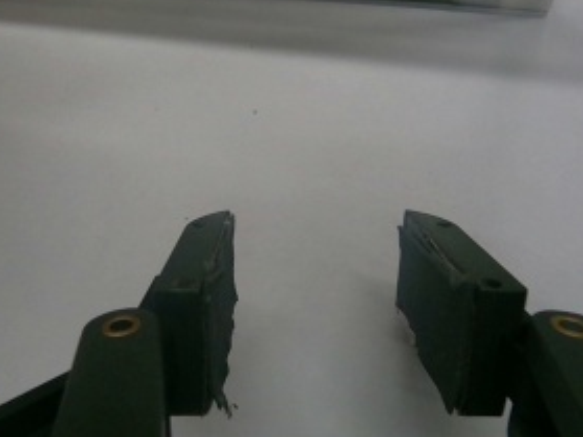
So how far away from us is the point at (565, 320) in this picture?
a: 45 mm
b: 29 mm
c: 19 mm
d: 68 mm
d
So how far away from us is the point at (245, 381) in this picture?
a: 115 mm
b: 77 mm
a
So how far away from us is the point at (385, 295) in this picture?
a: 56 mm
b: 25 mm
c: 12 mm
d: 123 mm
d
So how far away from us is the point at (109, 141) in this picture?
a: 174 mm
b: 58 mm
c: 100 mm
a
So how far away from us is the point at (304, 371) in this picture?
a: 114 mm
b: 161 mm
a
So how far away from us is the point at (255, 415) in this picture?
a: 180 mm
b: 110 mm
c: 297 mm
b
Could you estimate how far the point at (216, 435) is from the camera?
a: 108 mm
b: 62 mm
a
